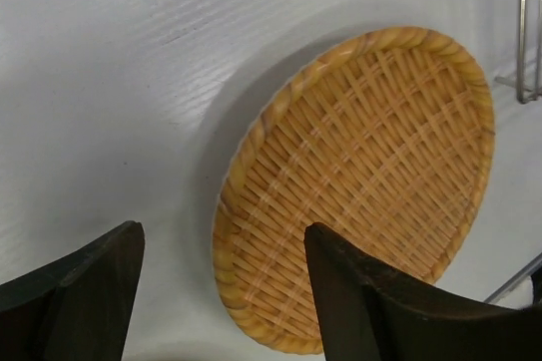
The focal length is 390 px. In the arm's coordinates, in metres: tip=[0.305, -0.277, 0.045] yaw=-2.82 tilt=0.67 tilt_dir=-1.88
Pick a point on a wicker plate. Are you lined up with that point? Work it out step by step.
Wicker plate: at (372, 147)
Going straight down, the gripper lands at: (212, 212)
Gap right in the picture ≈ 0.089 m
Gap up in the picture ≈ 0.016 m
Picture right, in the arm's axes = (cos(yaw), sin(yaw)) = (cos(-2.82), sin(-2.82)) = (-0.949, -0.316)
Picture up, in the arm's axes = (-sin(yaw), cos(yaw)) = (0.316, -0.949)
Move = gap right × picture right + gap up × picture up = 0.089 × (-0.949, -0.316) + 0.016 × (0.316, -0.949) = (-0.079, -0.043) m
Target = tip + move = (0.305, -0.277) + (-0.079, -0.043) = (0.226, -0.320) m
Length of the move = √((-0.079)² + (-0.043)²) = 0.090 m
Lined up (within 0.02 m)? 0.090 ≥ 0.02, so no
